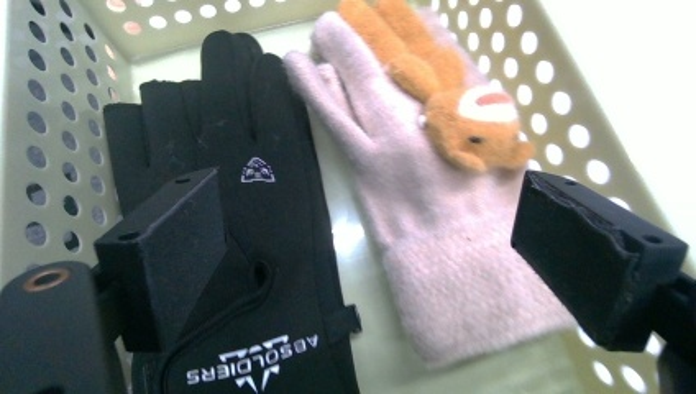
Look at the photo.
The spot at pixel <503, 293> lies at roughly 0.141m from the camera.
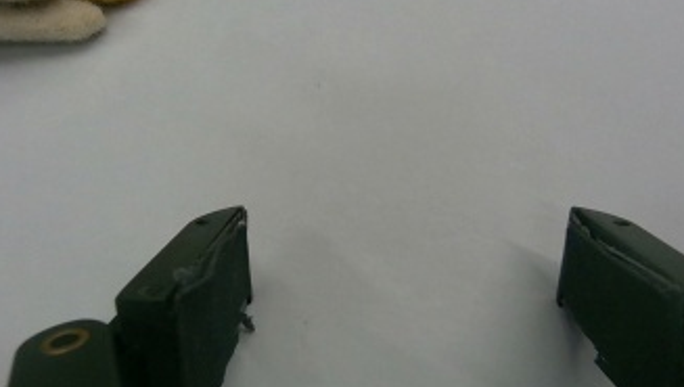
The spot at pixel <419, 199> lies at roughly 0.120m from the camera.
